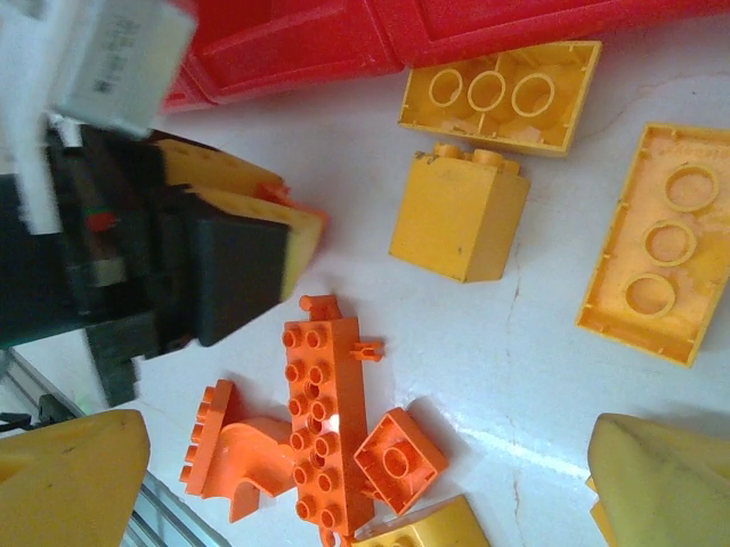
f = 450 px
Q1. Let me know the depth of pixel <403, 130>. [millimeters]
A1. 195 mm

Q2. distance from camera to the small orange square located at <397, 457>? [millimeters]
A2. 190 mm

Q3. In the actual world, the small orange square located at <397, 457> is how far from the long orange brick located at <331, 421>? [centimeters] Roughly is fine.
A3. 3 cm

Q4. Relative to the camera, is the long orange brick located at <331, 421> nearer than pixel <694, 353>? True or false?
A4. False

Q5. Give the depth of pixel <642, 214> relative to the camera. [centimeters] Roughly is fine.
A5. 13 cm

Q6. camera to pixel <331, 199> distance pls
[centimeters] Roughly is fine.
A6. 22 cm

